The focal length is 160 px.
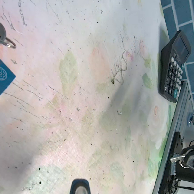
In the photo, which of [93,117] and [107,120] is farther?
[107,120]

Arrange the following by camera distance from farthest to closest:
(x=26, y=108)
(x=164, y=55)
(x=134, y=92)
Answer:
(x=164, y=55) > (x=134, y=92) > (x=26, y=108)

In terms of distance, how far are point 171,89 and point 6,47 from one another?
408mm

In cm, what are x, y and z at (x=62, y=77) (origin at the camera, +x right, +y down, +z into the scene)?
(-4.2, -2.0, 18.4)

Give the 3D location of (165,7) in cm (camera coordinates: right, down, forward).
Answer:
(19.5, -23.7, 52.9)

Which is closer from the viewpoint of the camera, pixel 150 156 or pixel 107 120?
pixel 107 120

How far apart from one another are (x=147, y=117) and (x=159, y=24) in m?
0.230

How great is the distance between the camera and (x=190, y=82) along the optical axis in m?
0.640

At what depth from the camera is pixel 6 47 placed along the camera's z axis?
139 mm

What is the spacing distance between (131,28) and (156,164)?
0.292 meters

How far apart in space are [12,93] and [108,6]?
204 mm

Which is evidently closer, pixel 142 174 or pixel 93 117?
pixel 93 117

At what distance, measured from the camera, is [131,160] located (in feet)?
0.957

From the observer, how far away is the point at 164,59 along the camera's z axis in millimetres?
426

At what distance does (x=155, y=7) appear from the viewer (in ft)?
1.395

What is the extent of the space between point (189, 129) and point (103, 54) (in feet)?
1.752

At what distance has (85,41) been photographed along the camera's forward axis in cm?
22.1

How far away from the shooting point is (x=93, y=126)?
0.711ft

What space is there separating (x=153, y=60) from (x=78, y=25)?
246 mm

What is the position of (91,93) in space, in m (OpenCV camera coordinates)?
(-0.009, -0.002, 0.221)

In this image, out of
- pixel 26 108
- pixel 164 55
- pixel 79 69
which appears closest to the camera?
pixel 26 108

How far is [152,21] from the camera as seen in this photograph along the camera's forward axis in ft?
1.339

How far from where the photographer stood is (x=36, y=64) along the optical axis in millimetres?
160
